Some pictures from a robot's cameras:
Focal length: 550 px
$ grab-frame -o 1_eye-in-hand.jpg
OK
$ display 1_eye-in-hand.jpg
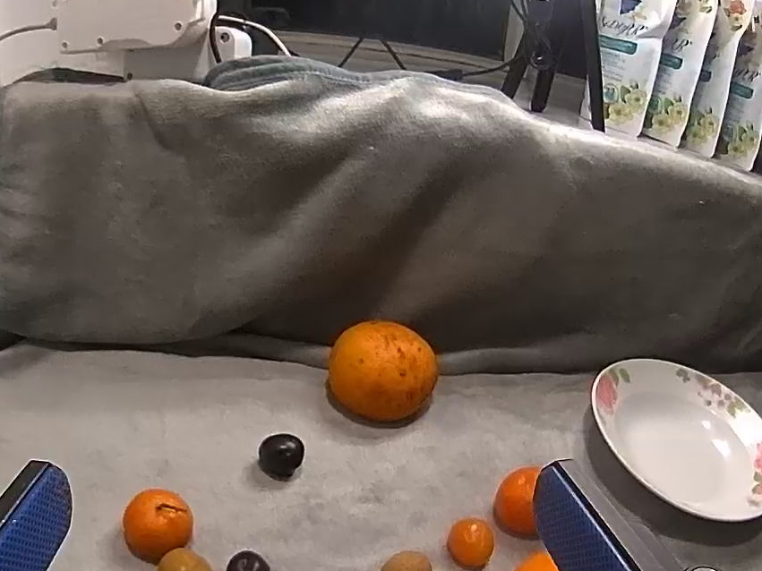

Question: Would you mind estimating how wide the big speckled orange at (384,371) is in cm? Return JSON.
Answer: {"result_cm": 7.4}

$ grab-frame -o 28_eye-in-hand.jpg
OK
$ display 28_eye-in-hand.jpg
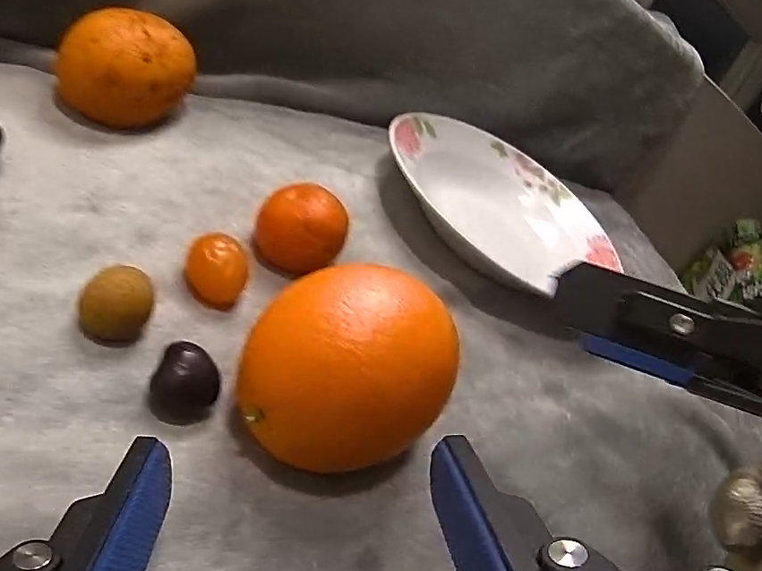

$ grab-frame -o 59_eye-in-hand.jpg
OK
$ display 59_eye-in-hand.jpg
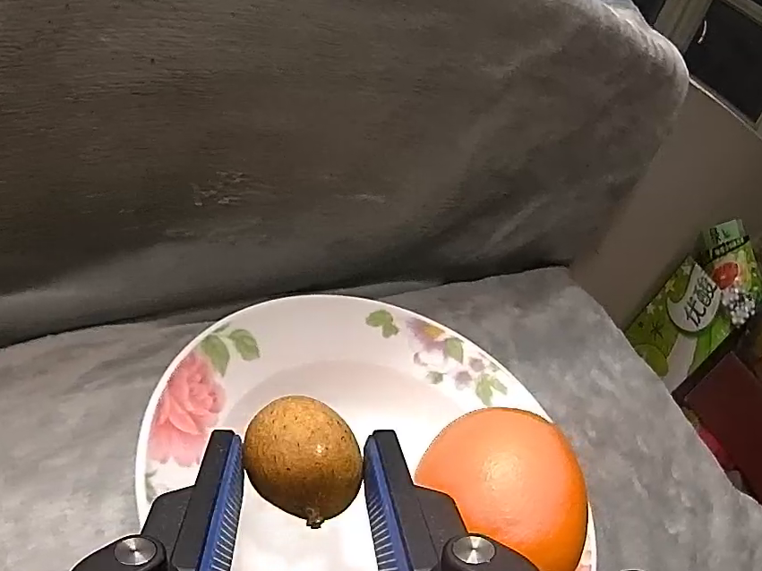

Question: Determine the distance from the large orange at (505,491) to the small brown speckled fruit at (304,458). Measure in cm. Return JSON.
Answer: {"result_cm": 8.0}

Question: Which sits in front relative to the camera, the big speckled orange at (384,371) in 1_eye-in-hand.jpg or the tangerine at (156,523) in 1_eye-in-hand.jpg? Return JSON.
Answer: {"result": "tangerine"}

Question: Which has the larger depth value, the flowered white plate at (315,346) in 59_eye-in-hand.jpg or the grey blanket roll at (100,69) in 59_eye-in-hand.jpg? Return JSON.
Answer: {"result": "flowered white plate"}

